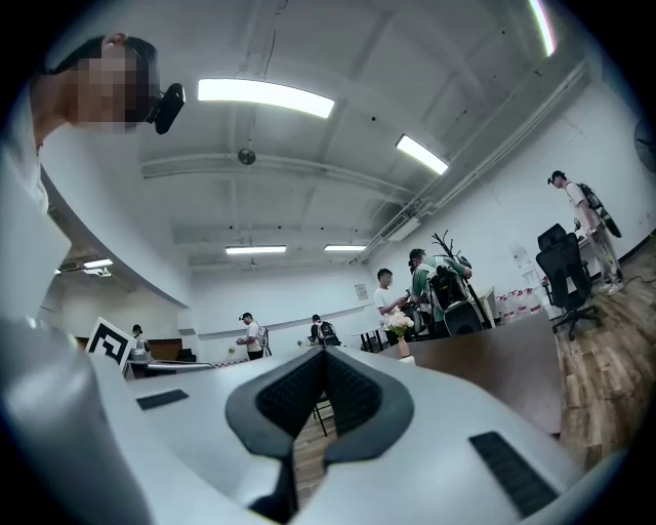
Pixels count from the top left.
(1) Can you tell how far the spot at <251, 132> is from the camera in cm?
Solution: 152
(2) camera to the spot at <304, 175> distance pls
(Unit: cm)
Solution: 227
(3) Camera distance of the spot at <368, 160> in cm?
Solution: 236
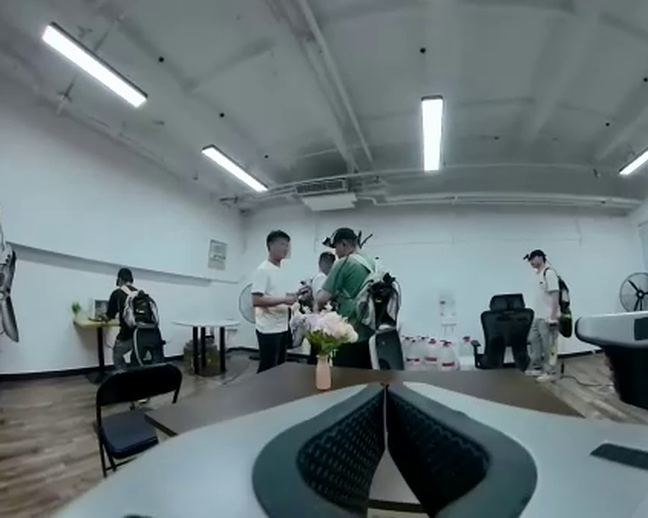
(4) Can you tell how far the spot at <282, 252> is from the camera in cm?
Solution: 219
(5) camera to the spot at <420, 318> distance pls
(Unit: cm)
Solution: 323
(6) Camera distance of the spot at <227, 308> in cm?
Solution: 445
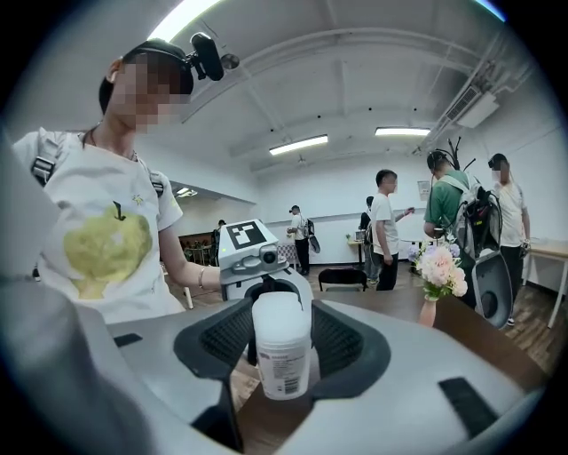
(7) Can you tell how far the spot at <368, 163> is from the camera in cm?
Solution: 291
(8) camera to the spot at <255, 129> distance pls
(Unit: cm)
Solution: 239
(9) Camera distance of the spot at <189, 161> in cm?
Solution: 194
